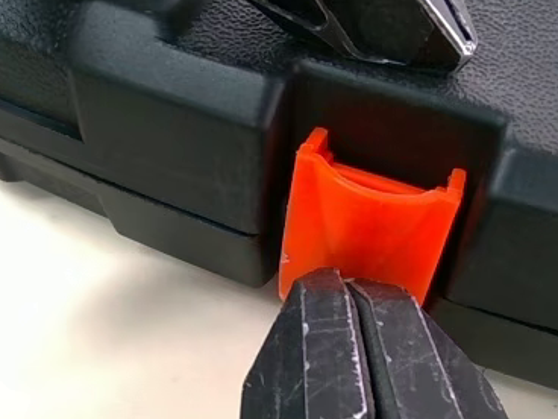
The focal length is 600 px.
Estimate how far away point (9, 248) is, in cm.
14.8
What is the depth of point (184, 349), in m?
0.132
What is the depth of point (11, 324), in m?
0.136
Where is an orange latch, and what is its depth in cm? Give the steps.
Location: (361, 223)
Endpoints: (289, 209), (440, 253)
Apparent size = sqrt((440 - 289)**2 + (253 - 209)**2) = 157 px
Physical size ~ 2.7 cm
Depth = focal length * physical size / apparent size = 600 * 2.7 / 157 = 10.3 cm
